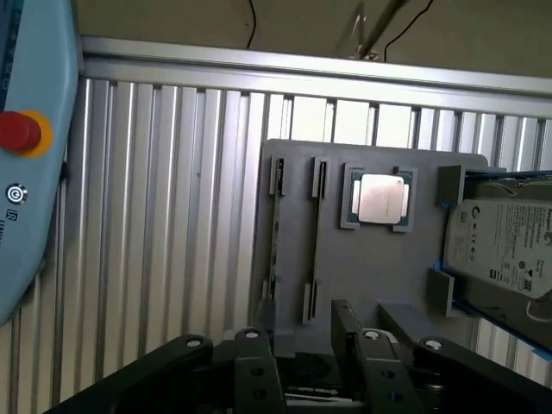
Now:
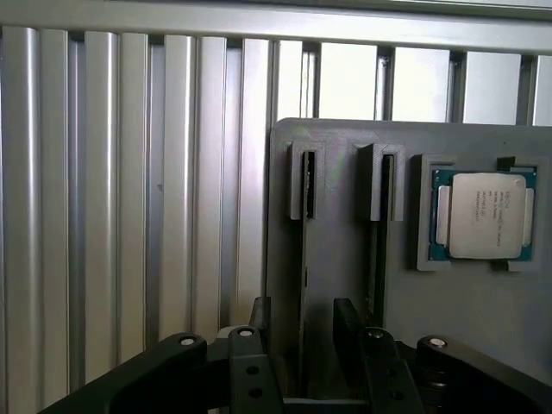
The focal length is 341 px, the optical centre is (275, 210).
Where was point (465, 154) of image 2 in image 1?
[373, 163]
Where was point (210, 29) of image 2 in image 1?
[231, 86]
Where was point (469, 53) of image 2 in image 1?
[380, 104]
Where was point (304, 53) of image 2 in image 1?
[284, 101]
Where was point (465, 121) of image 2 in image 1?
[377, 144]
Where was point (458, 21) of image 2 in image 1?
[375, 86]
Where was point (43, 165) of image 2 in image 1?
[134, 160]
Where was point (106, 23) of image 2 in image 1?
[173, 81]
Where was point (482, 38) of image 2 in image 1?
[388, 96]
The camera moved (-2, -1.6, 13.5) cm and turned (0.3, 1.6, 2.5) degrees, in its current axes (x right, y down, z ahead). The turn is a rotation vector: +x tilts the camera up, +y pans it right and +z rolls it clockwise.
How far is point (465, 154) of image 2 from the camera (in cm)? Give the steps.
Same point in image 1: (373, 163)
Lens distortion: small
With the camera's turn undone = (373, 163) rotated by (-0.3, -1.6, -2.5) degrees = (361, 161)
Disparity in x = 361 - 465 = -104 px
Pixels from centre = 361 - 275 = 86 px
Depth = (focal length * move right - pixels from centre * move ahead) / disparity = (341 * (-2) - 86 * 13.5) / (-104) = (-682 - 1161) / (-104) = -1843 / (-104) = 17.7 cm
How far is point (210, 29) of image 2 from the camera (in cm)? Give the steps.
Same point in image 1: (231, 86)
Lens distortion: small
With the camera's turn undone = (231, 86) rotated by (-0.3, -1.6, -2.5) degrees = (216, 90)
Disparity in y = 90 - 29 = 61 px
Pixels from centre = 90 - 210 = -120 px
Depth = (focal length * move down - pixels from centre * move ahead) / disparity = (341 * (-1.6) - (-120) * 13.5) / 61 = (-545.6 - (-1620)) / 61 = 1074.4 / 61 = 17.6 cm
